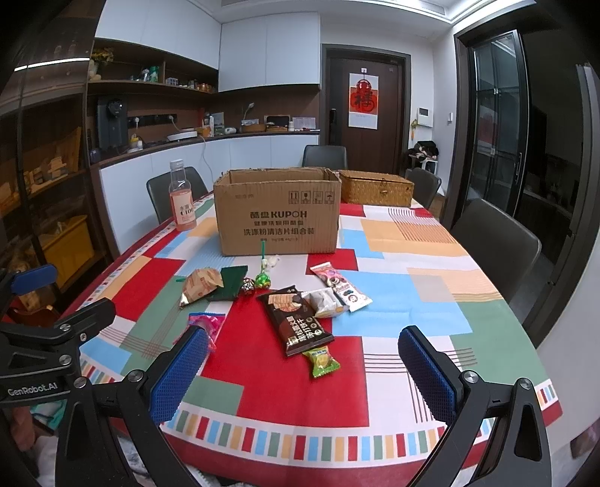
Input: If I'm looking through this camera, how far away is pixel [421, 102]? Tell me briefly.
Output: 187.1 centimeters.
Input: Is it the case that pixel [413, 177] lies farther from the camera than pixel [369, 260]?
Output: yes
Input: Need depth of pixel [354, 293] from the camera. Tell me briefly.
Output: Estimated at 34.5 centimeters.
